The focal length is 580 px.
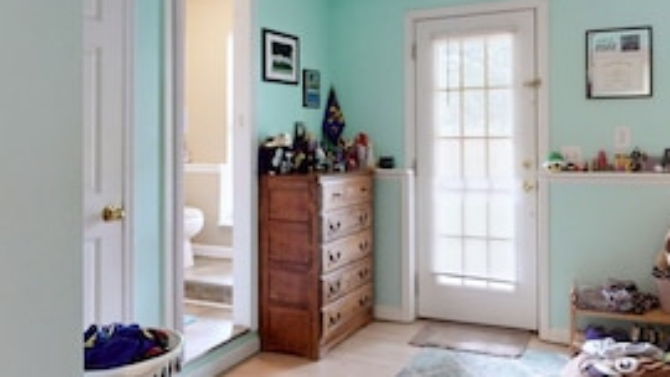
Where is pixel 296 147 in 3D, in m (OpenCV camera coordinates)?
(-0.22, -0.27, 3.60)

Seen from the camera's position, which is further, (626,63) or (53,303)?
(626,63)

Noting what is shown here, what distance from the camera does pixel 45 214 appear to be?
154 cm

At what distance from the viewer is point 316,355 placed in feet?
11.2

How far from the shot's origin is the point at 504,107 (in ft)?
11.8

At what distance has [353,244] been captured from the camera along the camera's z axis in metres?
3.76

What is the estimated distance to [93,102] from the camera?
2.52 meters

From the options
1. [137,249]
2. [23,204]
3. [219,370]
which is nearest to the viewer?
[23,204]

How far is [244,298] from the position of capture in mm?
3549

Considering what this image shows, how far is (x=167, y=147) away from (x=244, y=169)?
0.66 metres

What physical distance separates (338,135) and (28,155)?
2.55 m

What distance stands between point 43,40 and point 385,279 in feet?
9.62

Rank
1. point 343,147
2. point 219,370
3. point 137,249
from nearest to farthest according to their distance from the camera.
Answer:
point 137,249
point 219,370
point 343,147

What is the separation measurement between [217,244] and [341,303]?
6.16 feet

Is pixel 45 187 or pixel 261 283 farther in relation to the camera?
pixel 261 283

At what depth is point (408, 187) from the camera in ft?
12.8

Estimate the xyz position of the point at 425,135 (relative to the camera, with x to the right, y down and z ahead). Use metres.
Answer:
(0.63, -0.37, 3.86)

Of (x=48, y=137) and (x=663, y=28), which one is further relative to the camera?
(x=663, y=28)

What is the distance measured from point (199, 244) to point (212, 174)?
0.60m

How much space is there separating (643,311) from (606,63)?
1.41 metres

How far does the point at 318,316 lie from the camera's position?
3.41 meters

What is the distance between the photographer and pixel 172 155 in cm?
288

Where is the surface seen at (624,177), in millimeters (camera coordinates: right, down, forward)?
(1675, -72, 3227)
